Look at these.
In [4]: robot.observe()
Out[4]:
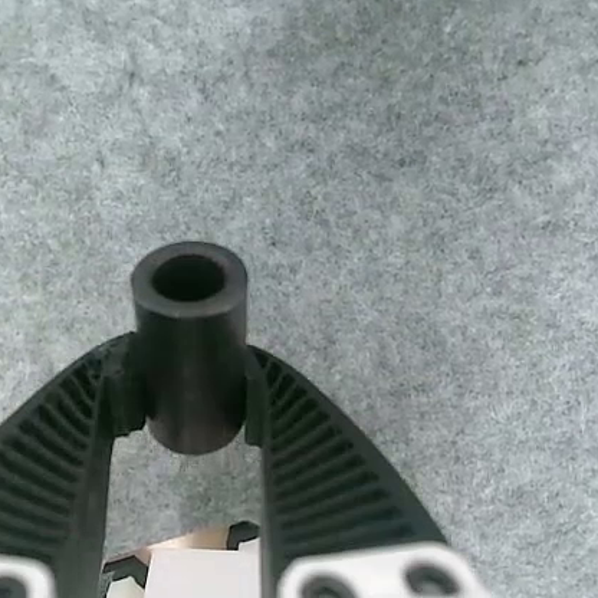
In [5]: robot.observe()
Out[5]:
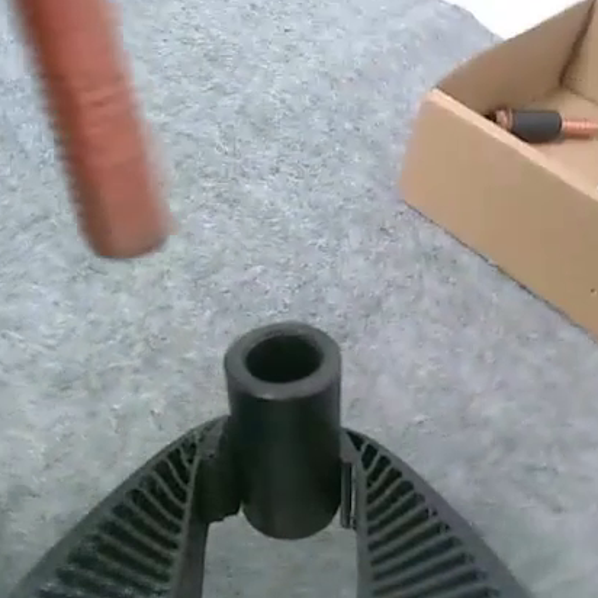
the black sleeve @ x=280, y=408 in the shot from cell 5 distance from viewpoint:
0.11 m
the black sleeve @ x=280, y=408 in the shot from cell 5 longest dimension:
0.04 m
